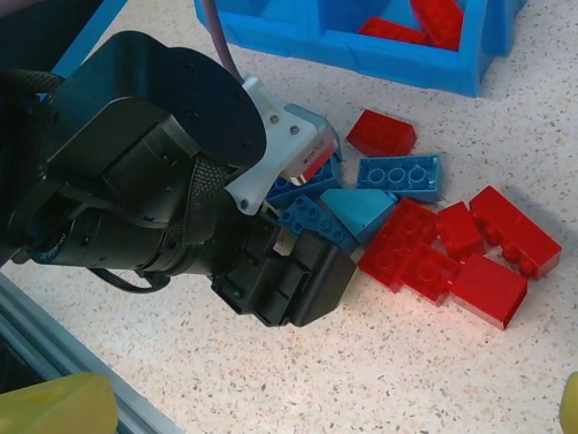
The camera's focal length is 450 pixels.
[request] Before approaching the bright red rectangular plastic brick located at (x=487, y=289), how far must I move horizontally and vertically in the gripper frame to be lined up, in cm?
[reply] It's 9.7 centimetres right and 8.8 centimetres down in the gripper's frame.
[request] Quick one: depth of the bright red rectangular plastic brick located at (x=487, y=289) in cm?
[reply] Somewhere near 28.3 centimetres.
